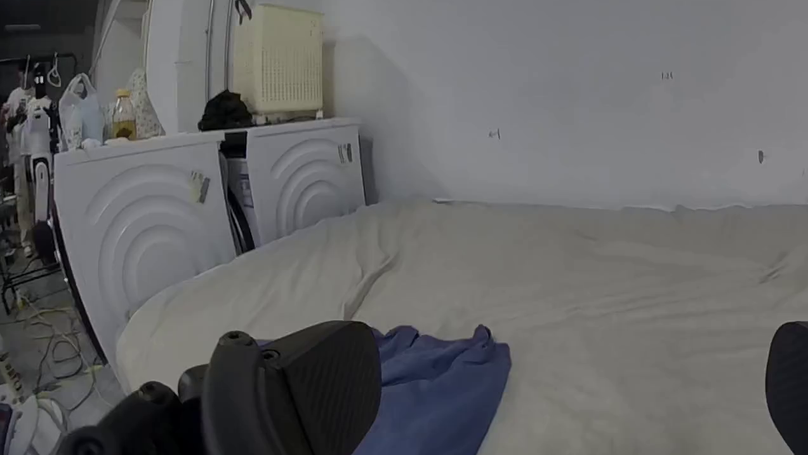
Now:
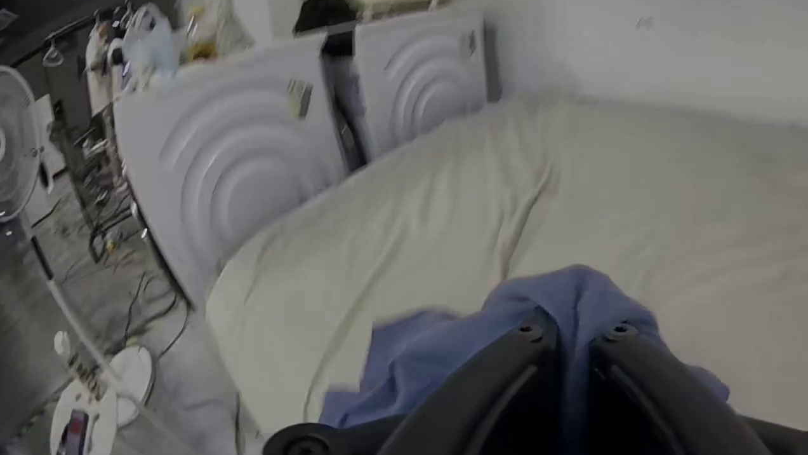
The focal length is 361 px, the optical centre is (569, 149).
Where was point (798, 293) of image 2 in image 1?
[578, 329]
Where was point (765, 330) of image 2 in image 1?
[540, 355]
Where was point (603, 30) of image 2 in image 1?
[461, 141]
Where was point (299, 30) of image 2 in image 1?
[202, 127]
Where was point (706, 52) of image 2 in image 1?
[548, 154]
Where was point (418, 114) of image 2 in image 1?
[299, 213]
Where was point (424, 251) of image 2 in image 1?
[289, 309]
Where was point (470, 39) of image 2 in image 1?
[347, 148]
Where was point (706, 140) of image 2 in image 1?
[537, 226]
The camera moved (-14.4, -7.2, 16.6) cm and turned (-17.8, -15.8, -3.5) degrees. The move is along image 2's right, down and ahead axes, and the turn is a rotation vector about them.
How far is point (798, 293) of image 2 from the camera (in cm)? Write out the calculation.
Same point in image 1: (578, 329)
Lens distortion: too large to triangulate
Depth by eye: about 38.0 cm
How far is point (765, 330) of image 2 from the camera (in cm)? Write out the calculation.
Same point in image 1: (540, 355)
Lens distortion: too large to triangulate
Depth by eye: about 34.3 cm
